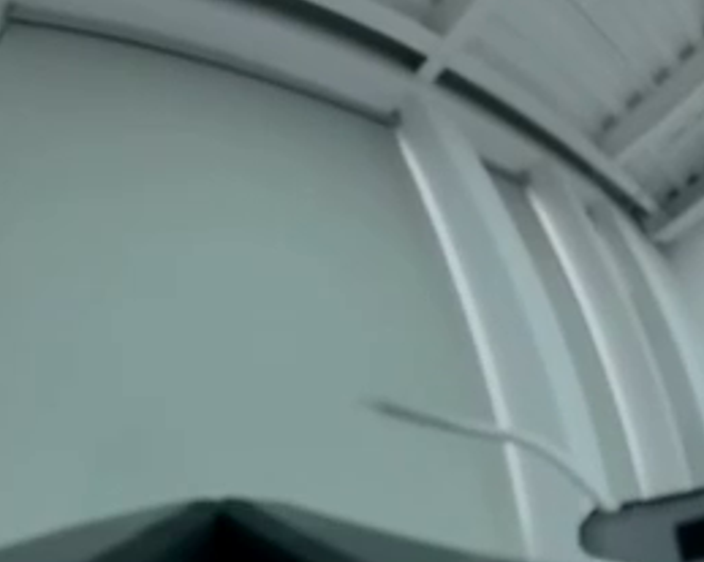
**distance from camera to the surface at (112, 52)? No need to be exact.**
Its depth is about 101 cm.

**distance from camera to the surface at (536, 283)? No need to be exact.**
Its depth is about 139 cm.

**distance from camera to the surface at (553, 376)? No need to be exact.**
Its depth is about 116 cm.

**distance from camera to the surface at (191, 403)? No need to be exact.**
Its depth is about 65 cm.

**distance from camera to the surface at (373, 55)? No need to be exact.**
Its depth is about 162 cm.

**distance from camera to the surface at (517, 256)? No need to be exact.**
Its depth is about 140 cm.

